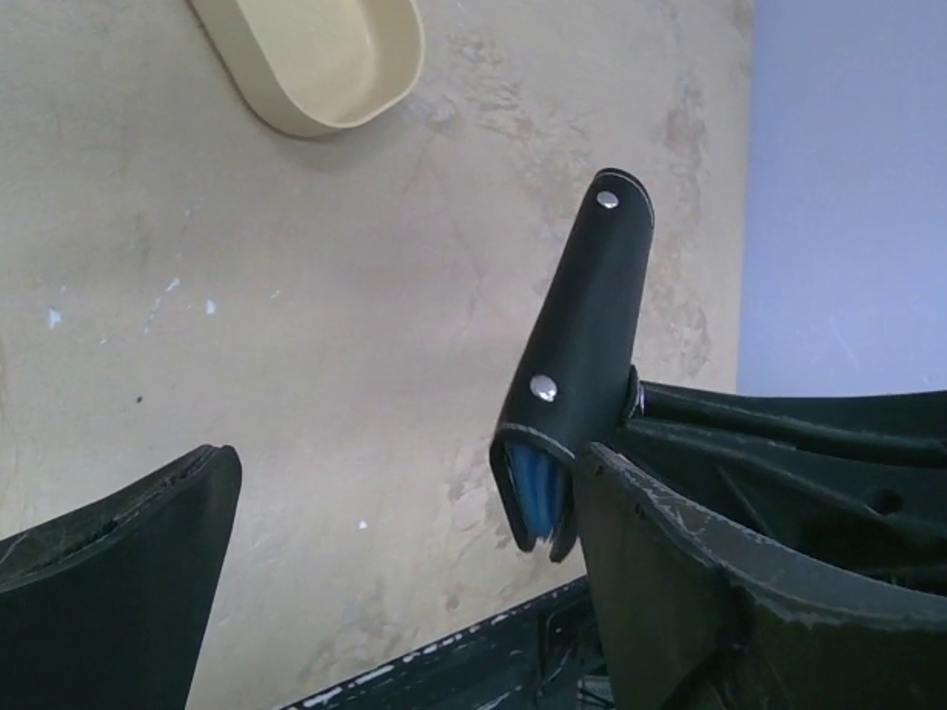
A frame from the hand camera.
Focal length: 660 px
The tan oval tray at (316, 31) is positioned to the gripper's left.
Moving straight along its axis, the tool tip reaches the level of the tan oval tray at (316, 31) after 0.286 m.
